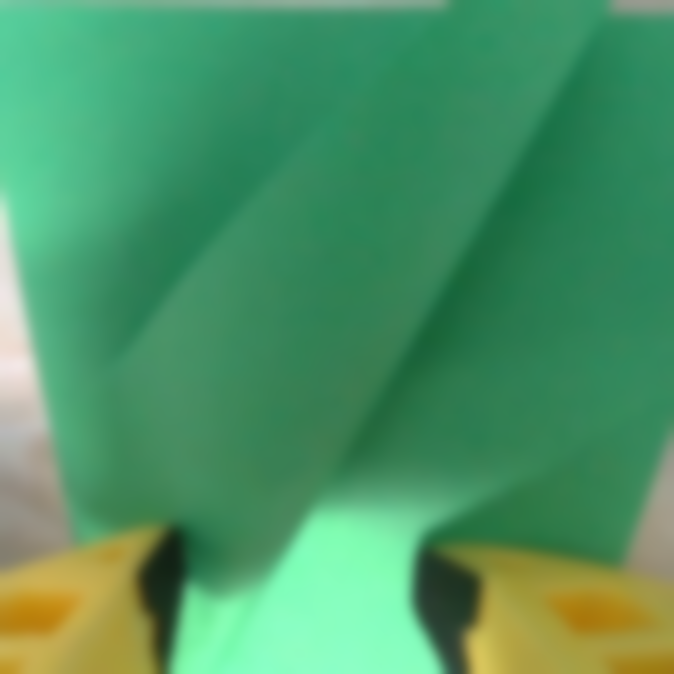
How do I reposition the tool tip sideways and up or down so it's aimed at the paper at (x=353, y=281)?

0.5 centimeters right / 4.9 centimeters up

